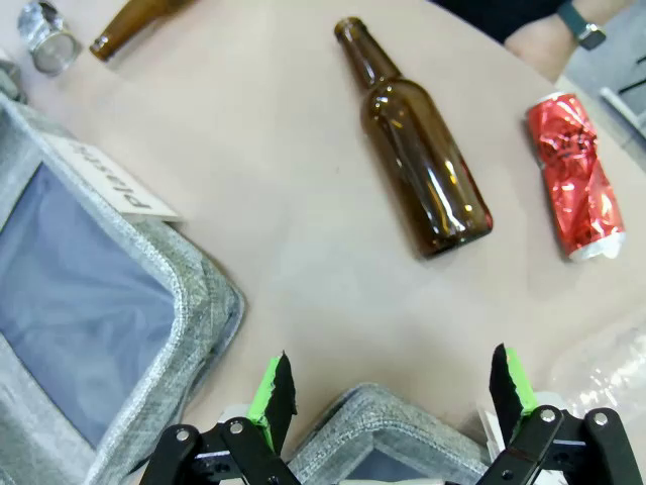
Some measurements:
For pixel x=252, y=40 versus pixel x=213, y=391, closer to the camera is pixel x=213, y=391.
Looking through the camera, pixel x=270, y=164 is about 10.3 inches away.
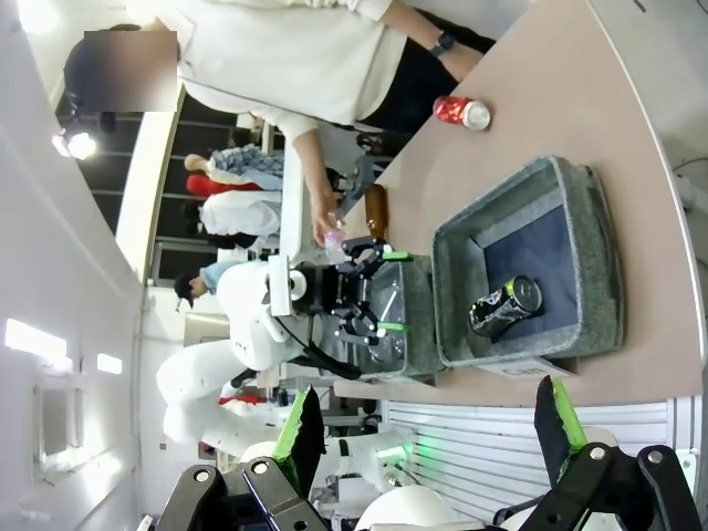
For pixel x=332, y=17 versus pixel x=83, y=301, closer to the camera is pixel x=332, y=17.
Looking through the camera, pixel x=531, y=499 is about 23.9 inches away.
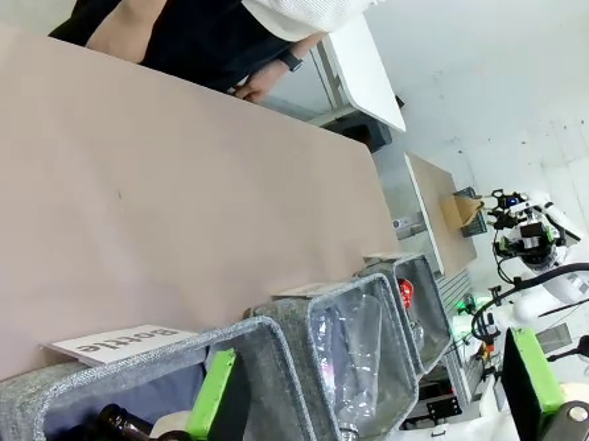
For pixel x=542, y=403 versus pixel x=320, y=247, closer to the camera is pixel x=542, y=403.
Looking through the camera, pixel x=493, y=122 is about 142.8 inches away.
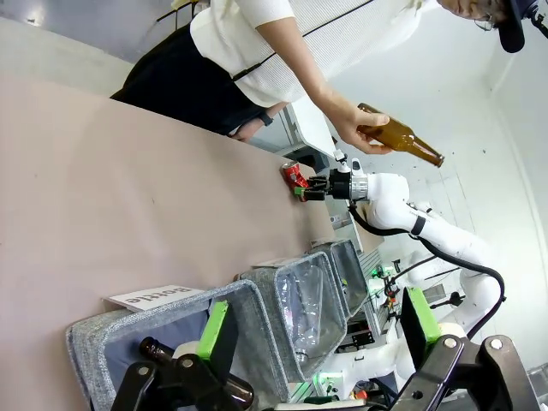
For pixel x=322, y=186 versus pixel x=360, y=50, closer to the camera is pixel x=360, y=50.
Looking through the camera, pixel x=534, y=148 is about 94.2 inches away.
